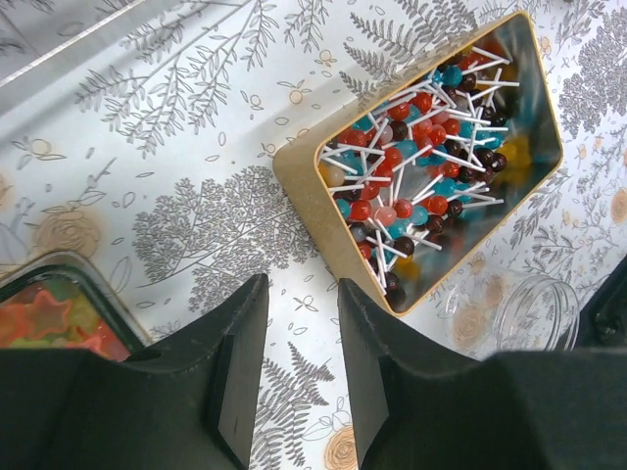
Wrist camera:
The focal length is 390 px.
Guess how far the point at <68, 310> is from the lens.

~17.7 centimetres

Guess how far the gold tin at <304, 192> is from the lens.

~21.5 centimetres

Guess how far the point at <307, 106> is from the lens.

~23.6 centimetres

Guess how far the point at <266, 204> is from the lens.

~23.2 centimetres

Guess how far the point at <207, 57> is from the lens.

~20.6 centimetres

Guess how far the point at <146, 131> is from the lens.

~19.6 centimetres

